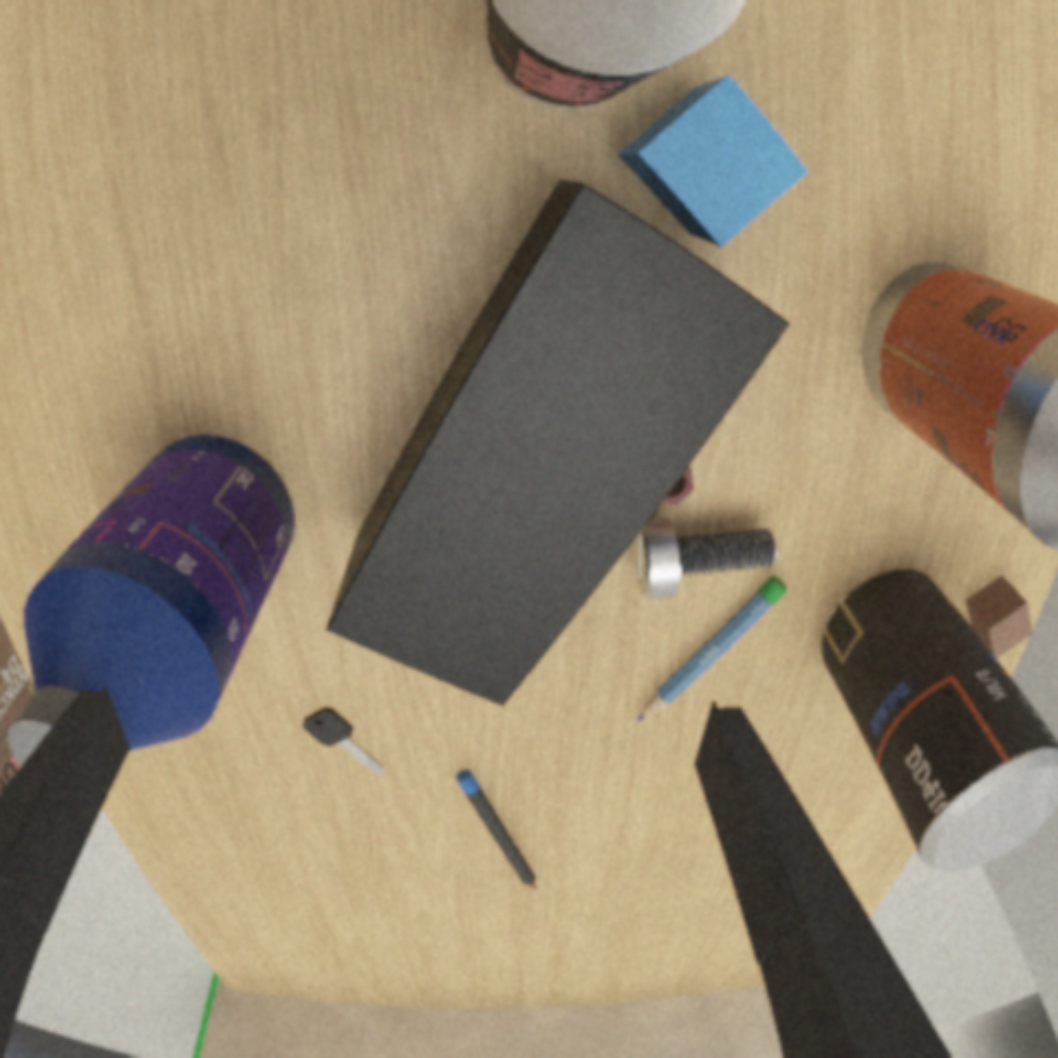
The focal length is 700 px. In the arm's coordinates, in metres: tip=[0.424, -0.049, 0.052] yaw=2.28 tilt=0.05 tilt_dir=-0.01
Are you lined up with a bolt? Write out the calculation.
Bolt: at (695, 556)
Going straight down, the gripper lands at: (440, 481)
Gap right in the picture ≈ 0.090 m
Gap up in the picture ≈ -0.048 m
Picture right, in the arm's axes = (cos(yaw), sin(yaw)) = (cos(2.28), sin(2.28)) = (-0.651, 0.759)
Picture up, in the arm's axes = (-sin(yaw), cos(yaw)) = (-0.759, -0.651)
Move = gap right * picture right + gap up * picture up = 0.090 * (-0.651, 0.759) + (-0.048) * (-0.759, -0.651) = (-0.022, 0.100) m
Goal = tip + move = (0.424, -0.049) + (-0.022, 0.100) = (0.402, 0.051) m
Distance to move = sqrt((-0.022)^2 + 0.100^2) = 0.102 m
Lined up (within 0.02 m)? 0.102 >= 0.02, so no
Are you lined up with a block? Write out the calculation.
Block: at (715, 162)
Going straight down, the gripper lands at: (440, 481)
Gap right in the picture ≈ 0.073 m
Gap up in the picture ≈ 0.089 m
Picture right, in the arm's axes = (cos(yaw), sin(yaw)) = (cos(2.28), sin(2.28)) = (-0.651, 0.759)
Picture up, in the arm's axes = (-sin(yaw), cos(yaw)) = (-0.759, -0.651)
Move = gap right * picture right + gap up * picture up = 0.073 * (-0.651, 0.759) + 0.089 * (-0.759, -0.651) = (-0.115, -0.003) m
Goal = tip + move = (0.424, -0.049) + (-0.115, -0.003) = (0.309, -0.052) m
Distance to move = sqrt((-0.115)^2 + (-0.003)^2) = 0.115 m
Lined up (within 0.02 m)? 0.115 >= 0.02, so no
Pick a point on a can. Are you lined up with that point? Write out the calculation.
Can: at (942, 721)
Going straight down, the gripper lands at: (440, 481)
Gap right in the picture ≈ 0.174 m
Gap up in the picture ≈ -0.073 m
Picture right, in the arm's axes = (cos(yaw), sin(yaw)) = (cos(2.28), sin(2.28)) = (-0.651, 0.759)
Picture up, in the arm's axes = (-sin(yaw), cos(yaw)) = (-0.759, -0.651)
Move = gap right * picture right + gap up * picture up = 0.174 * (-0.651, 0.759) + (-0.073) * (-0.759, -0.651) = (-0.058, 0.180) m
Goal = tip + move = (0.424, -0.049) + (-0.058, 0.180) = (0.366, 0.131) m
Distance to move = sqrt((-0.058)^2 + 0.180^2) = 0.189 m
Lined up (within 0.02 m)? 0.189 >= 0.02, so no
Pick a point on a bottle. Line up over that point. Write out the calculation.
Bottle: at (159, 594)
Going straight down, the gripper lands at: (440, 481)
Gap right in the picture ≈ -0.074 m
Gap up in the picture ≈ -0.021 m
Picture right, in the arm's axes = (cos(yaw), sin(yaw)) = (cos(2.28), sin(2.28)) = (-0.651, 0.759)
Picture up, in the arm's axes = (-sin(yaw), cos(yaw)) = (-0.759, -0.651)
Move = gap right * picture right + gap up * picture up = -0.074 * (-0.651, 0.759) + (-0.021) * (-0.759, -0.651) = (0.064, -0.042) m
Goal = tip + move = (0.424, -0.049) + (0.064, -0.042) = (0.488, -0.091) m
Distance to move = sqrt(0.064^2 + (-0.042)^2) = 0.077 m
Lined up to begin with (within 0.02 m)? 0.077 >= 0.02, so no
